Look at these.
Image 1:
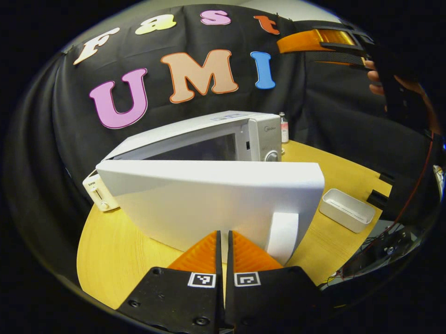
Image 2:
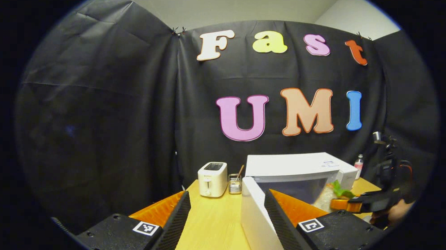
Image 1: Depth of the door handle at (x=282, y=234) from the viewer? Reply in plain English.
The photo places the door handle at (x=282, y=234) at a depth of 99 mm.

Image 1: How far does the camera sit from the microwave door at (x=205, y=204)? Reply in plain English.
From the lens, the microwave door at (x=205, y=204) is about 131 mm away.

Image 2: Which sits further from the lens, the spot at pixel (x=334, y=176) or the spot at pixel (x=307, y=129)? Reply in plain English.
Checking the spot at pixel (x=307, y=129) against the spot at pixel (x=334, y=176), the farther from the camera turns out to be the spot at pixel (x=307, y=129).

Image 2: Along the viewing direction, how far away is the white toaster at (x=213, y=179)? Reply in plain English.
The distance between the lens and the white toaster at (x=213, y=179) is 623 mm.

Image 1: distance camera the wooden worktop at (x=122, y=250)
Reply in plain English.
Relative to the camera, the wooden worktop at (x=122, y=250) sits at a depth of 267 mm.

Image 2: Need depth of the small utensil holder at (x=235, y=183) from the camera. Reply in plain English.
The small utensil holder at (x=235, y=183) is at a depth of 713 mm.

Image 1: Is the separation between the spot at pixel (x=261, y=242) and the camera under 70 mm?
Nope.

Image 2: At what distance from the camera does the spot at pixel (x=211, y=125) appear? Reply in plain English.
The depth of the spot at pixel (x=211, y=125) is 865 mm.

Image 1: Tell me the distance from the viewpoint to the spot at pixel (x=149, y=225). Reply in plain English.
Measured from the camera, the spot at pixel (x=149, y=225) is 227 mm away.

